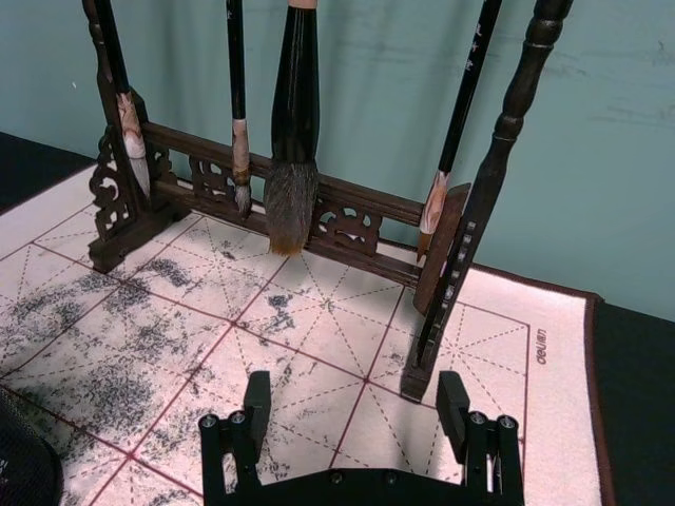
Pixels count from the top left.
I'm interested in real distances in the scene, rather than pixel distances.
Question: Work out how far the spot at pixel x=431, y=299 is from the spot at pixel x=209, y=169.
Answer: I'd say 17.2 cm.

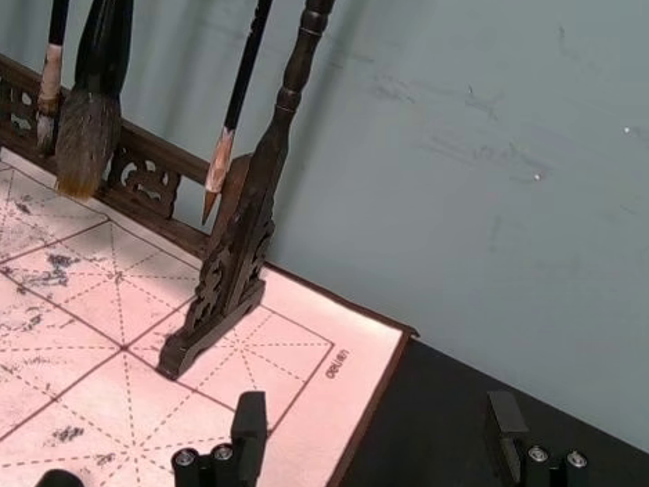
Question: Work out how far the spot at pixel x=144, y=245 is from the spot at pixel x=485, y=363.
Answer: I'd say 27.3 cm.

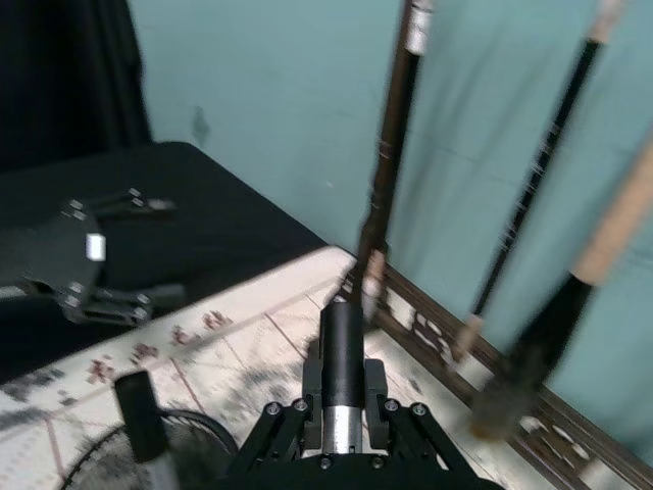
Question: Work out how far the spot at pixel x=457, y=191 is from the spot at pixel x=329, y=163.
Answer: I'd say 23.8 cm.

